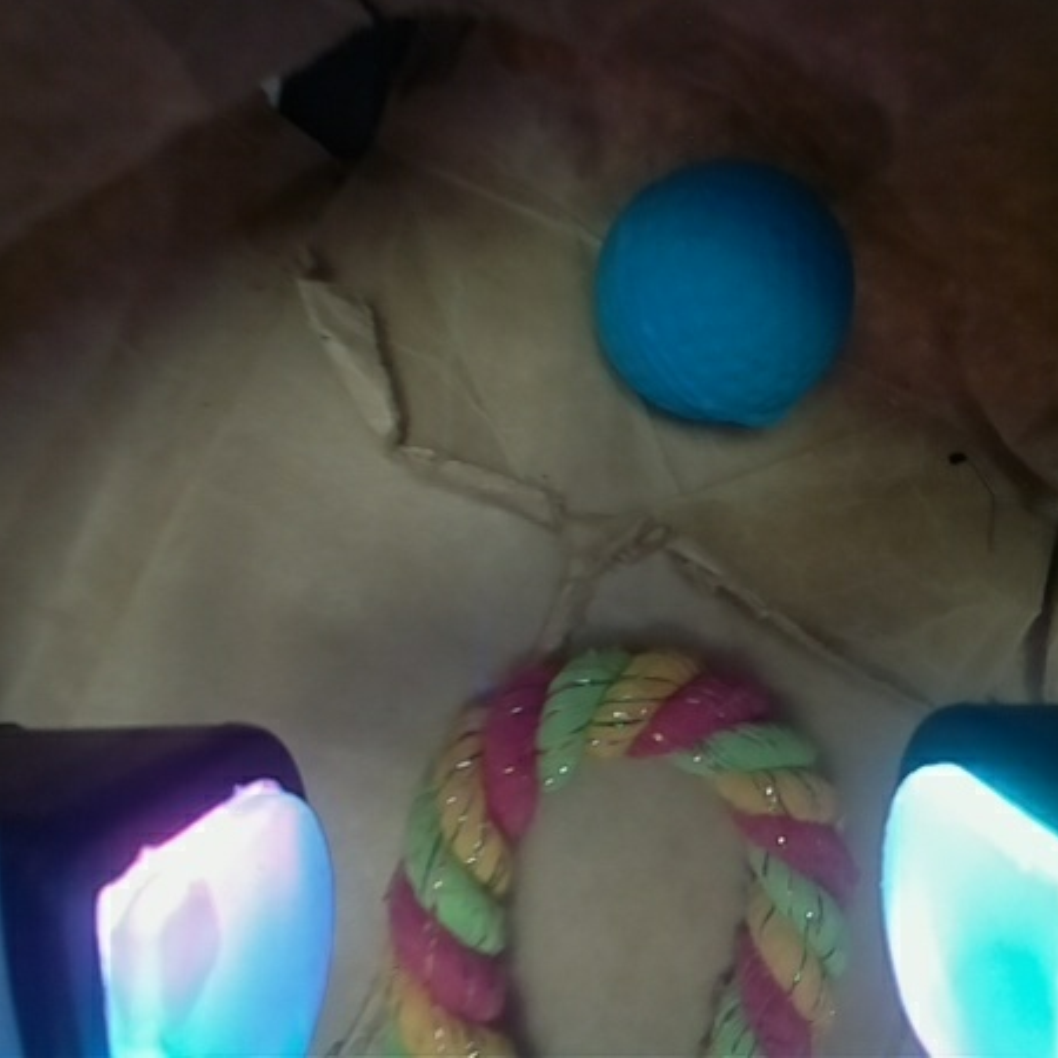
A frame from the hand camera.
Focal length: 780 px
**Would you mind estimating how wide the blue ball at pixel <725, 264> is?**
The blue ball at pixel <725, 264>: about 3.9 centimeters.

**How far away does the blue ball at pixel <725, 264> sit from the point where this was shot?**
It's roughly 11.1 centimeters from the lens.

